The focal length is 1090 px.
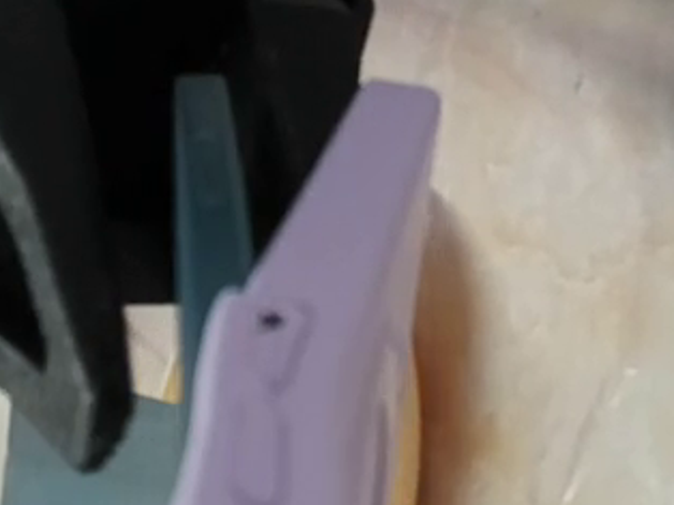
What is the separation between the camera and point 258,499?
72 millimetres

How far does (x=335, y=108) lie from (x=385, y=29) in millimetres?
256

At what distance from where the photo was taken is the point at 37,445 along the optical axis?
28.9cm

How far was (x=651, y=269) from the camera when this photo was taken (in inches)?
9.94

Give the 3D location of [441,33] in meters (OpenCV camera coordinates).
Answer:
(0.036, -0.075, 0.373)

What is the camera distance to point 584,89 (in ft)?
0.96

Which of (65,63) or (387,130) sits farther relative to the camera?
(65,63)

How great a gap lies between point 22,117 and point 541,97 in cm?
19.4

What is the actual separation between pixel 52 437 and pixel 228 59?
0.249 feet

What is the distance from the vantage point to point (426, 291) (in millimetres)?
344

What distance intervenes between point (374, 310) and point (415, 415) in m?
0.21

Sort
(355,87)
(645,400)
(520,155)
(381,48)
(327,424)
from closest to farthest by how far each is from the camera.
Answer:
1. (327,424)
2. (355,87)
3. (645,400)
4. (520,155)
5. (381,48)

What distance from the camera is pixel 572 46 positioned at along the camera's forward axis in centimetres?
30.1

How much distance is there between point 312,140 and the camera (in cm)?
16.3

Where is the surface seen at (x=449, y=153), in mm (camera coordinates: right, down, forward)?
(36, -31, 349)

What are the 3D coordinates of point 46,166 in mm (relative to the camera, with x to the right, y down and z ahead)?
(-39, -11, 142)

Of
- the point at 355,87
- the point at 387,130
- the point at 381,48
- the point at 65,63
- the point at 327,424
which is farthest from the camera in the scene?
the point at 381,48

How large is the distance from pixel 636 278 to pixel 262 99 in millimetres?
124

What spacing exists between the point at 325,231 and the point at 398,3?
1.045ft

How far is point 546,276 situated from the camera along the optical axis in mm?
289

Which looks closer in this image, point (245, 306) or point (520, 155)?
point (245, 306)

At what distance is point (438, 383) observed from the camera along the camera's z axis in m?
0.32

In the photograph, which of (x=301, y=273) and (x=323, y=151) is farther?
(x=323, y=151)
